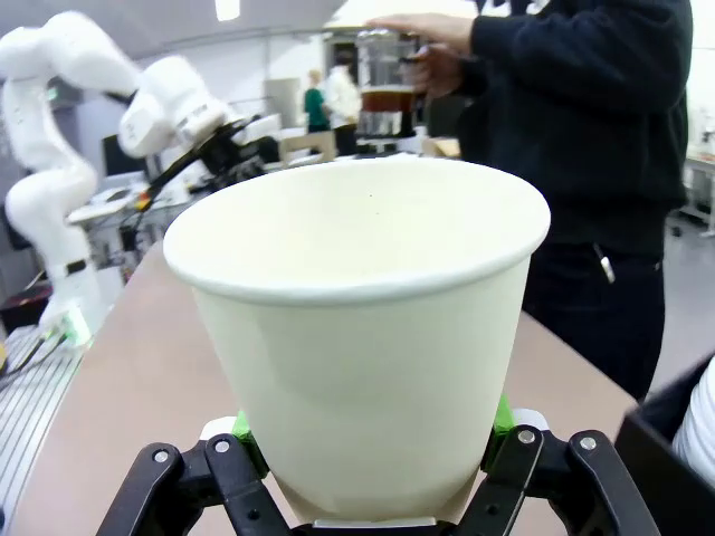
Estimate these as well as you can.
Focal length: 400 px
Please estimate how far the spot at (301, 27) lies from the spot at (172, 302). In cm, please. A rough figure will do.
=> 609
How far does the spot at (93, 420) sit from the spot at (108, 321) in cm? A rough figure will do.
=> 27
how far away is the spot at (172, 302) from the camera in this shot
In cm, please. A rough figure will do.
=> 64
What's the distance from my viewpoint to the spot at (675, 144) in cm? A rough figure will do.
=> 38
